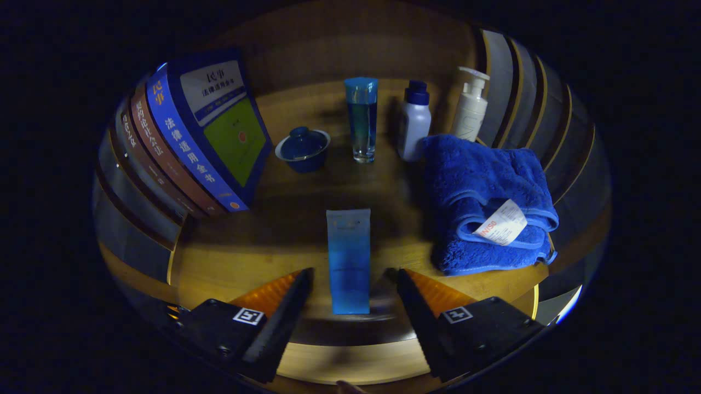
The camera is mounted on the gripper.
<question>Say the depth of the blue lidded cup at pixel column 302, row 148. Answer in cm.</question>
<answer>18.6</answer>
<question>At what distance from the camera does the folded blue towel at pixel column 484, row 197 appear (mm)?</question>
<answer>95</answer>
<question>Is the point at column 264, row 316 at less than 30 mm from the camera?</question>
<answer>nope</answer>
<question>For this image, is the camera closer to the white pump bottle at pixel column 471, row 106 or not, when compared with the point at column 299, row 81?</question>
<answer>yep</answer>
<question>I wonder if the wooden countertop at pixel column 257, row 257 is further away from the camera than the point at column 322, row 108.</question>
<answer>nope</answer>
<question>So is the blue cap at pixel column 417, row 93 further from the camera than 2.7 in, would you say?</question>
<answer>yep</answer>
